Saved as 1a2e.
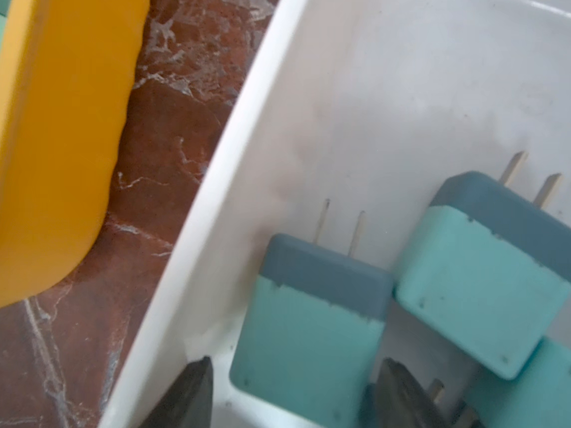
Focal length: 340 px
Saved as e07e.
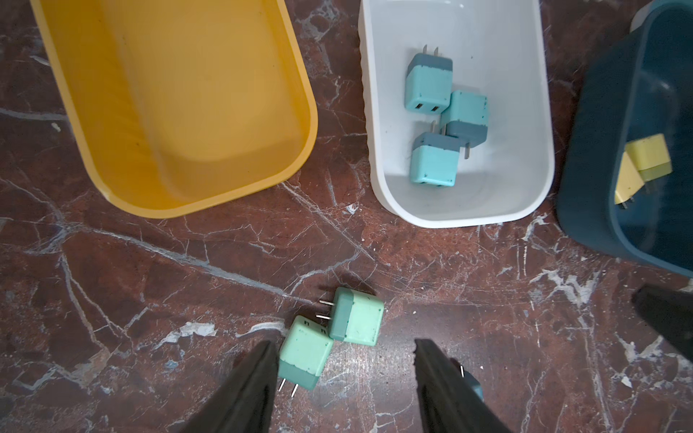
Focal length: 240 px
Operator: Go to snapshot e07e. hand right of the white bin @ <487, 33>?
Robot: No.
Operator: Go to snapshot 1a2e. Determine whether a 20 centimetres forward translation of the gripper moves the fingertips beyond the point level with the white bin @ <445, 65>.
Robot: Yes.
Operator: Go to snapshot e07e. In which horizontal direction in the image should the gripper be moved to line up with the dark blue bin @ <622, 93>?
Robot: right
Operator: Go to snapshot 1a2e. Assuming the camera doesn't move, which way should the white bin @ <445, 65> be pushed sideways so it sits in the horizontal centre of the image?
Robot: left
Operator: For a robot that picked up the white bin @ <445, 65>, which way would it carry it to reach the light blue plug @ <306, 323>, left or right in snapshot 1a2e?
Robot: left
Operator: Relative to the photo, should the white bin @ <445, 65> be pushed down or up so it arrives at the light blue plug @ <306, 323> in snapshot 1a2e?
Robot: down
